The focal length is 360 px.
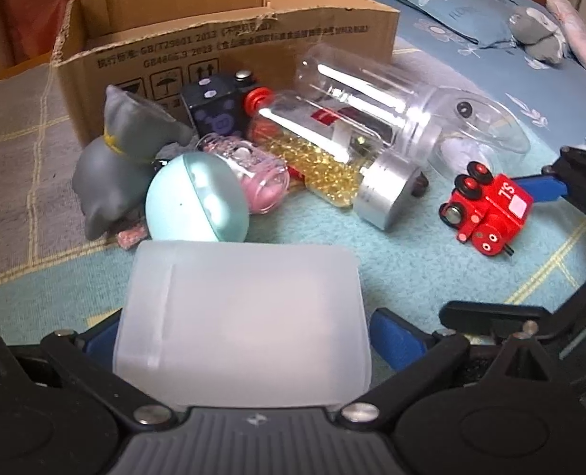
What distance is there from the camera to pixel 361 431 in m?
0.06

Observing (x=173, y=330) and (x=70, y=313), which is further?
(x=70, y=313)

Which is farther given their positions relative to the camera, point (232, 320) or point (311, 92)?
point (311, 92)

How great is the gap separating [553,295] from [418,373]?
168 mm

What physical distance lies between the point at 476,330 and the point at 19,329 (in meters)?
0.22

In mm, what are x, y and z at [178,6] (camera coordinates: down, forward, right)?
(-283, 349, -133)

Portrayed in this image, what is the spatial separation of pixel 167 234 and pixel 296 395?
3.76 inches

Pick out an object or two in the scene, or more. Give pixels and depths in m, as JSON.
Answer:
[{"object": "frosted white plastic box", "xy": [241, 326], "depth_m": 0.110}]

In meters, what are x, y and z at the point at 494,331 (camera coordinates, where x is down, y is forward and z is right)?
(0.044, 0.140, 0.093)

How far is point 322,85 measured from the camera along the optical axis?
20.5 centimetres

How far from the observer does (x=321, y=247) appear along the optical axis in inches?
5.18

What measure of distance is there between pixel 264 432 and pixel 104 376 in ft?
0.13

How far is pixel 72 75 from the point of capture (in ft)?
0.50

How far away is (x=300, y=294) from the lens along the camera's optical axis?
0.391ft

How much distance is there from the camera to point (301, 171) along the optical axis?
0.19 metres

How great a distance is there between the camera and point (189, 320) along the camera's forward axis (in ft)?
0.35

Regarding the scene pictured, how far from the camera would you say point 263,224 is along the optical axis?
189mm

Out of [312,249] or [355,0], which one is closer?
[312,249]
